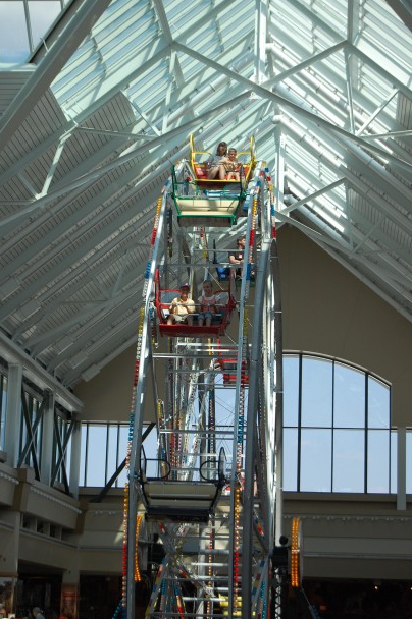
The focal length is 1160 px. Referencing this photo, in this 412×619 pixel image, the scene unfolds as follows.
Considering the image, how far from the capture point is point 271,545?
2733cm

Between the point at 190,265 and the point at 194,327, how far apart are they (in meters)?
1.73

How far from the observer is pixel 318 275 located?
54235mm

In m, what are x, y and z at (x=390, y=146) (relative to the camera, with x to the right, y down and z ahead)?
(5.86, -5.21, 36.81)

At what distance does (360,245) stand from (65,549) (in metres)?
19.5

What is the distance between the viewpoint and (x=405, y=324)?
53.4 meters

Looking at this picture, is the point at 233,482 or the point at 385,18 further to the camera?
the point at 385,18

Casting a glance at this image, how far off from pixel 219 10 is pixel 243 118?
29.1ft

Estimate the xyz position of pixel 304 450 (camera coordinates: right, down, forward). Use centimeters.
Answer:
(461, 661, 5418)

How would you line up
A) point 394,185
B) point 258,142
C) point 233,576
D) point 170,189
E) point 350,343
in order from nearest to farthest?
point 233,576, point 170,189, point 394,185, point 258,142, point 350,343

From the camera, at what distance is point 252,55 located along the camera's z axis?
3856 centimetres

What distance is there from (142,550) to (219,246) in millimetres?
30821

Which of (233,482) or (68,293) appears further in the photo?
(68,293)

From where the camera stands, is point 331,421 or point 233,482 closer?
point 233,482

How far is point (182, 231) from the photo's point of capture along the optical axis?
28.1 meters

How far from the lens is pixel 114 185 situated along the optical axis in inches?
1473

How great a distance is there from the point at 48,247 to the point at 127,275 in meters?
7.98

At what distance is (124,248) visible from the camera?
42851 mm

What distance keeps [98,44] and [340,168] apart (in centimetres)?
1219

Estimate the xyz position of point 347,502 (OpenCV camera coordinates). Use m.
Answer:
(6.40, 8.76, 52.45)

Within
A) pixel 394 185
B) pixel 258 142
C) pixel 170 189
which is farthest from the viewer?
pixel 258 142

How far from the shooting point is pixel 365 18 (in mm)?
31962

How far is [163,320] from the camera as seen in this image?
25.0 meters
